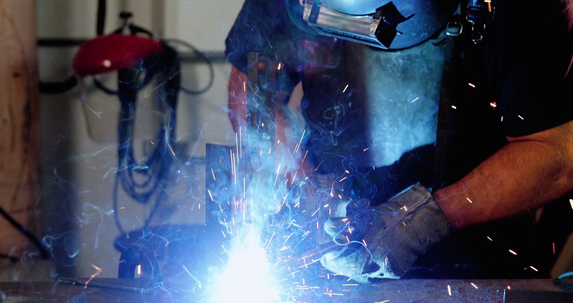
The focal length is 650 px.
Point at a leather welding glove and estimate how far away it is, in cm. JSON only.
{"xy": [386, 236], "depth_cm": 132.8}
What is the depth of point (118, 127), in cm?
236.1
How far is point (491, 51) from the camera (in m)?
1.442
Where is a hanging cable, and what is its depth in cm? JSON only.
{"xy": [163, 153], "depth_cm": 237.5}
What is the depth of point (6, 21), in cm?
201.2
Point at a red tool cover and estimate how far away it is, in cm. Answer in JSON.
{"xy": [113, 53], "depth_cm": 199.6}
